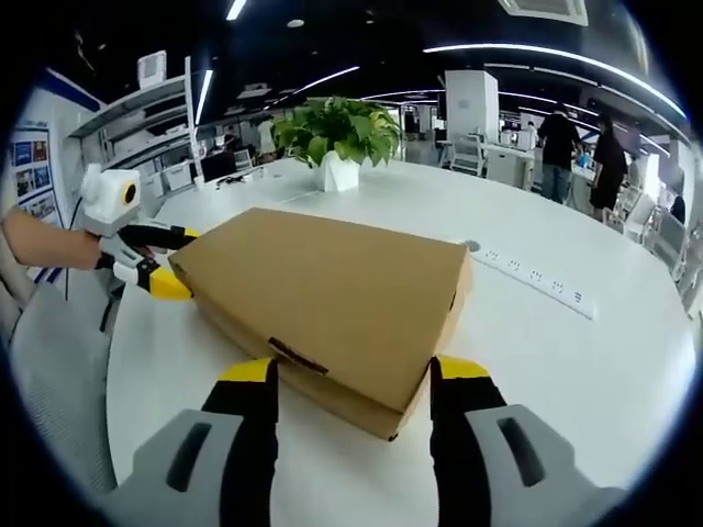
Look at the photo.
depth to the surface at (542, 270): 280 millimetres
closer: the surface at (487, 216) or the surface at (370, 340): the surface at (370, 340)
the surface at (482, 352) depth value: 189 millimetres
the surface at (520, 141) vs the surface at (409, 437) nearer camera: the surface at (409, 437)
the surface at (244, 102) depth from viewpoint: 4973 millimetres
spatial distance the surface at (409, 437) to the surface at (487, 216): 484 millimetres
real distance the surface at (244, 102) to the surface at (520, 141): 7118 millimetres
